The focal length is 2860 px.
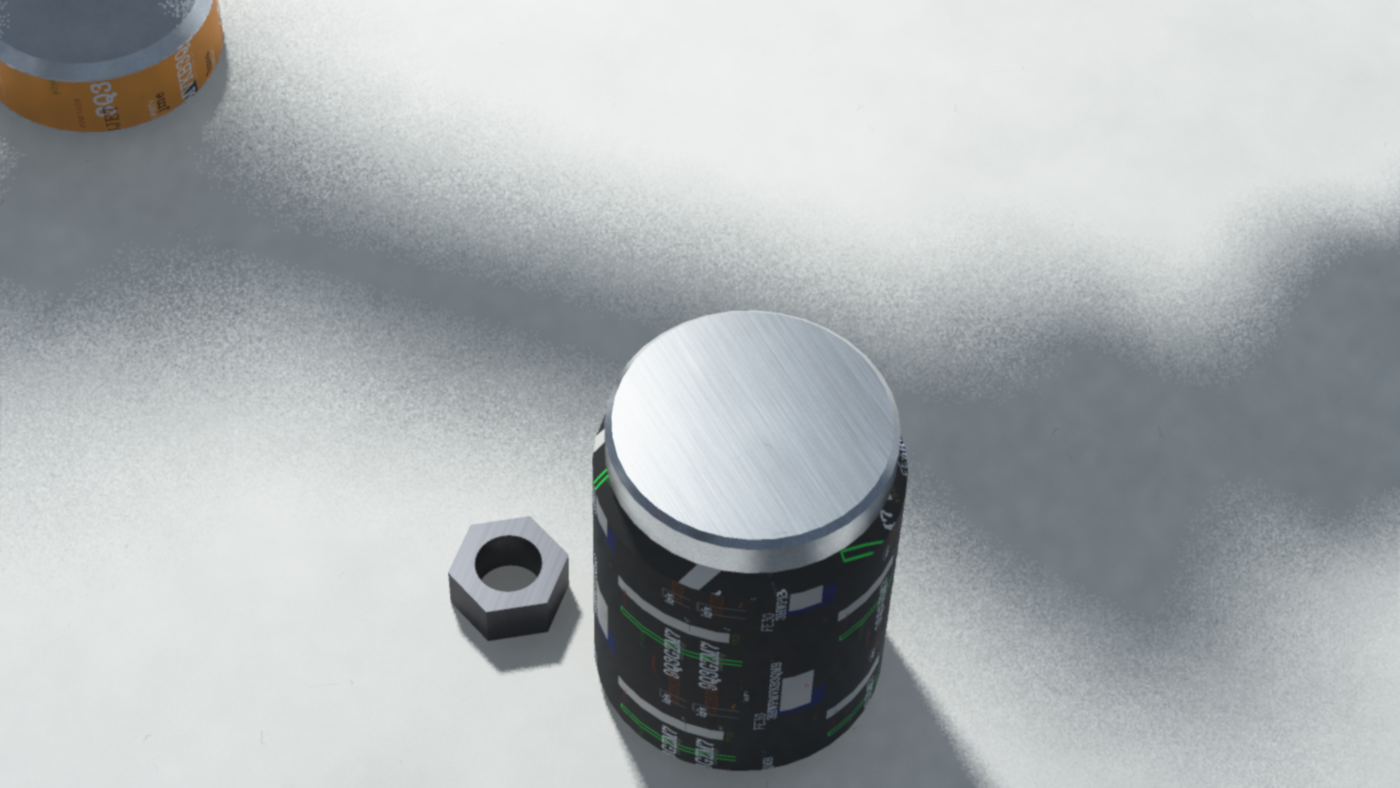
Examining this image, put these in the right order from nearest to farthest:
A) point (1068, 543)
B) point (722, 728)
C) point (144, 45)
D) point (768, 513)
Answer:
point (768, 513)
point (722, 728)
point (1068, 543)
point (144, 45)

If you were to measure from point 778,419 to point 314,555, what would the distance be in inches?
7.32

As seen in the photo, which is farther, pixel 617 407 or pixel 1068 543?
pixel 1068 543

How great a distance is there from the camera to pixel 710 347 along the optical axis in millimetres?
788

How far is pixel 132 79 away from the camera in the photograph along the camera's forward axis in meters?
0.97

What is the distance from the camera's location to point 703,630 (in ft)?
2.56

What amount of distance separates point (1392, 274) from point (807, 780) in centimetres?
28.2

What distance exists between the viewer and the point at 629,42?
102.1cm

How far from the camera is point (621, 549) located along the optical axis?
77.6 cm

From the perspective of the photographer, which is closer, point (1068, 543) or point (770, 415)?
point (770, 415)

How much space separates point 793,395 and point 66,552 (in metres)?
0.25

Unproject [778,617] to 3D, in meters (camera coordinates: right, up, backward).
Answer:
(0.021, -0.060, -0.772)

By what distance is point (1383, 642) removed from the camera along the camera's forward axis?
87.7 cm

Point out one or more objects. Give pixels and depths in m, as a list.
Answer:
- jar (745, 538): 0.750 m

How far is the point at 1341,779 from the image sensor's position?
84.8 cm

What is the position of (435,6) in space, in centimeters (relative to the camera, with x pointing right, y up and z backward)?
(-9.5, 14.0, -102.9)

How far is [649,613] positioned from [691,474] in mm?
48

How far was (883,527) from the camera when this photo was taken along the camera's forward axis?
30.52 inches
